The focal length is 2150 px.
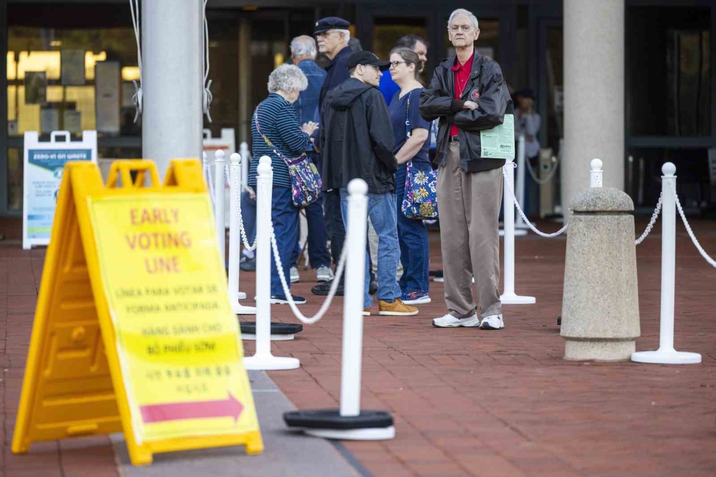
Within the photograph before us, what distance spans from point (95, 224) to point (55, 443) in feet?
3.52

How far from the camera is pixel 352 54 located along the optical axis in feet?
49.2

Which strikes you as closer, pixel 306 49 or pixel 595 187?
pixel 595 187

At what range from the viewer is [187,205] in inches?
340

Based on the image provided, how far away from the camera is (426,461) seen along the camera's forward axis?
816cm

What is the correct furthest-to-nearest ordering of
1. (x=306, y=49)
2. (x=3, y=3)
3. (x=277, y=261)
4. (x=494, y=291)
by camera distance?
(x=3, y=3)
(x=306, y=49)
(x=494, y=291)
(x=277, y=261)

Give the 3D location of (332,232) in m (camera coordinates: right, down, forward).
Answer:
(-0.20, -0.05, 17.23)

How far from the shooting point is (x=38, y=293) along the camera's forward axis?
17.8m

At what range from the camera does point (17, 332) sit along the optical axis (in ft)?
45.1

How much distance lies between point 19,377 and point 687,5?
2552cm

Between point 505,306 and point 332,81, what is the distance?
7.30ft

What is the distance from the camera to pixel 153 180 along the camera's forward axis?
8684mm

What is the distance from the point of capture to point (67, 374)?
8633 mm

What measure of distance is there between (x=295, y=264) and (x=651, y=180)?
16.4 m

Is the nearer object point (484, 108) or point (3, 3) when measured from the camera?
point (484, 108)

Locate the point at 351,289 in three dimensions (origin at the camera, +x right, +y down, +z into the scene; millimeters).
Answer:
(-28, 206, 8684)

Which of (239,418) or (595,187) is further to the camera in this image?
(595,187)

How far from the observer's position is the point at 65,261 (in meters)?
8.52

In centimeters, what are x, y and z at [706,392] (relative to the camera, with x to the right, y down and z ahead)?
(170, 75, 1052)

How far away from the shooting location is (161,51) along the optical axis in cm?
1297

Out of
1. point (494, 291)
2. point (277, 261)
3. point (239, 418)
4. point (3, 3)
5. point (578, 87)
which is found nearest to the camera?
point (239, 418)

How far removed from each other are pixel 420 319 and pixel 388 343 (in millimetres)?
2093

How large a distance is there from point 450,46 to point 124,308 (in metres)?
26.5
